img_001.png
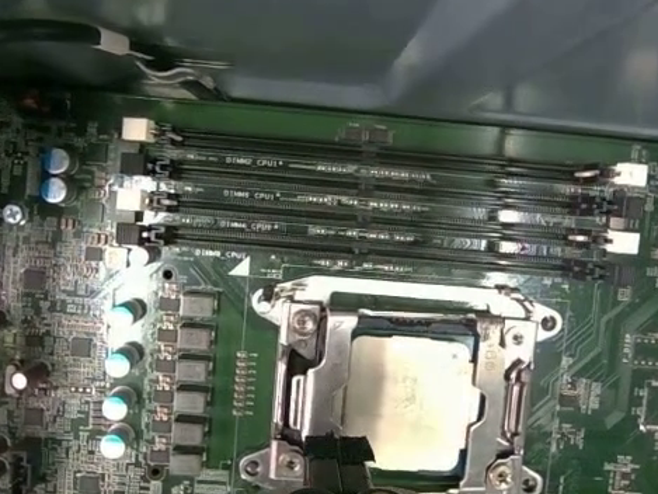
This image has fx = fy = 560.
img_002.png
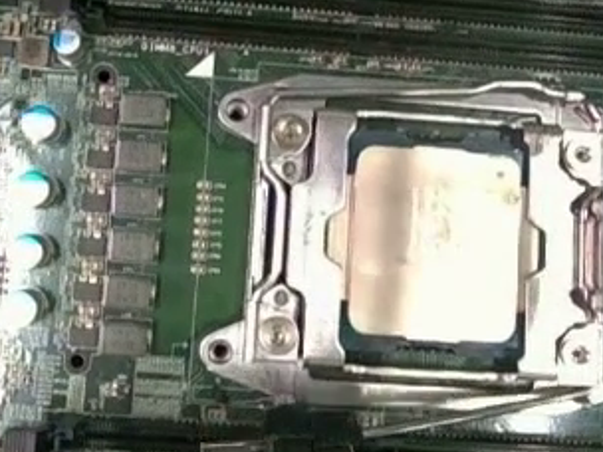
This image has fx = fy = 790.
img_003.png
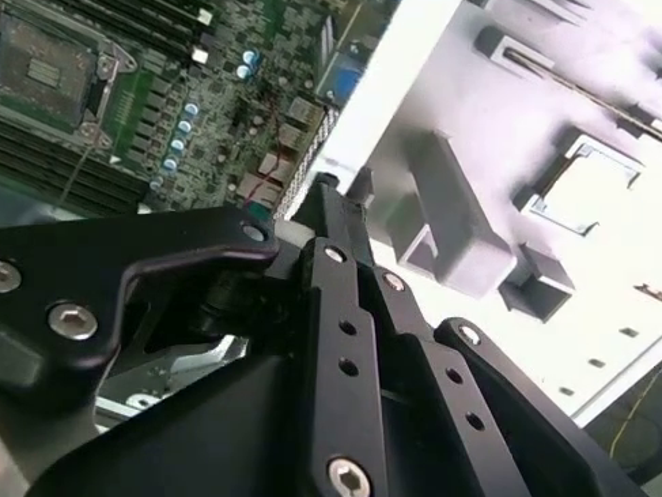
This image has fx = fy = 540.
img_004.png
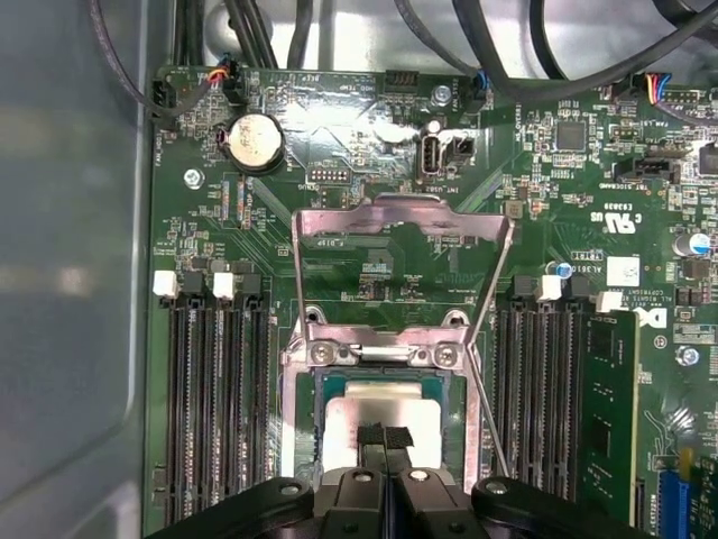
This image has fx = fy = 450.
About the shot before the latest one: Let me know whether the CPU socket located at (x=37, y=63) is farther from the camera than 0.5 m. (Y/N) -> N
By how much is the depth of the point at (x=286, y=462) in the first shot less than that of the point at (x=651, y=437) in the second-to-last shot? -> 1.615 m
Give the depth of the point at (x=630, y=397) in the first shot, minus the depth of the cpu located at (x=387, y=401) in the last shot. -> 0.032 m
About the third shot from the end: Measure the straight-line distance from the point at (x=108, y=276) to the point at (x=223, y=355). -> 0.033 m
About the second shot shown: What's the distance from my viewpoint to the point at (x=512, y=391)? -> 0.190 m
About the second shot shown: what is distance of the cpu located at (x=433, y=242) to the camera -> 0.184 m
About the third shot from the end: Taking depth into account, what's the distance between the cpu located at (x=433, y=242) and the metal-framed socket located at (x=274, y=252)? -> 0.037 m
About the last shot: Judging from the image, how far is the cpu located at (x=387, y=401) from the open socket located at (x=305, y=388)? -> 0.032 m
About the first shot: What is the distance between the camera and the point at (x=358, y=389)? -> 0.180 m
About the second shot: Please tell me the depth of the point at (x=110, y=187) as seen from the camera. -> 0.184 m
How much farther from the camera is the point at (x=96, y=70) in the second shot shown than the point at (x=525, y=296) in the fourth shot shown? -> 0.027 m
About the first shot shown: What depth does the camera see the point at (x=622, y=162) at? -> 0.190 m
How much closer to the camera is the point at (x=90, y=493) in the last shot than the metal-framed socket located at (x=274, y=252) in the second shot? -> 0.045 m
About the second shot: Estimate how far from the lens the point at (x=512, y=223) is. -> 0.186 m
